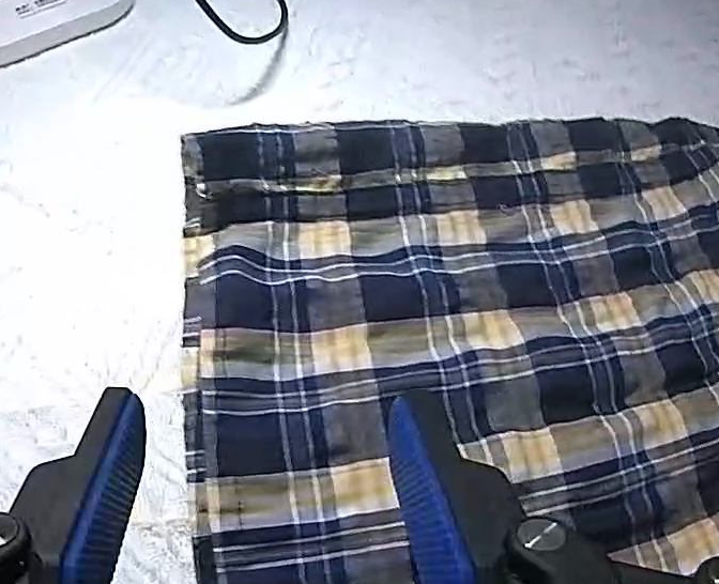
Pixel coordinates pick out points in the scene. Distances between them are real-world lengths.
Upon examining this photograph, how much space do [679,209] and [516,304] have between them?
0.089 m

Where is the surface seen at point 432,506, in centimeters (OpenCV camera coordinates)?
(1.1, 3.1, 9.3)

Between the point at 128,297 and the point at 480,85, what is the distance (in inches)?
7.53

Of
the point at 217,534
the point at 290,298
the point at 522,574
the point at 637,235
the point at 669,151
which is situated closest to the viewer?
the point at 522,574

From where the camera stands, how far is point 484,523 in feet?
0.284

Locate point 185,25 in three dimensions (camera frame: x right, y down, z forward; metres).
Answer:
(-0.083, -0.131, 0.296)

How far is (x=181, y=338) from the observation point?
19.8cm

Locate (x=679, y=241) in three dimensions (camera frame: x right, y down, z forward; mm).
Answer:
(123, -17, 231)

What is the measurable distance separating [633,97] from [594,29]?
0.205 feet

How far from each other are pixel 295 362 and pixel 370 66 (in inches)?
6.45

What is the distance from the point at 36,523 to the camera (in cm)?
7.7

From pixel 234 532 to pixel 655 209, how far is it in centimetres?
19.1

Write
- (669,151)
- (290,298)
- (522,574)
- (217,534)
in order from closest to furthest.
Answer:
(522,574)
(217,534)
(290,298)
(669,151)

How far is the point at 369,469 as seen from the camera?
175mm

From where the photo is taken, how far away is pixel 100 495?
8.6 cm

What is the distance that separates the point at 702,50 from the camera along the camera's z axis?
1.170 ft

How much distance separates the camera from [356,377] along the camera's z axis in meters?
0.191

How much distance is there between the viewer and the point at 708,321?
0.693 ft

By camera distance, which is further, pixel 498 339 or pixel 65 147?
pixel 65 147

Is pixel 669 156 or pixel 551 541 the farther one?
pixel 669 156

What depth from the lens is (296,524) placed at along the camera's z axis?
164 millimetres

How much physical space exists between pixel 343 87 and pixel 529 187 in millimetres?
97

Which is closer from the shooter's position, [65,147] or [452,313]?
[452,313]
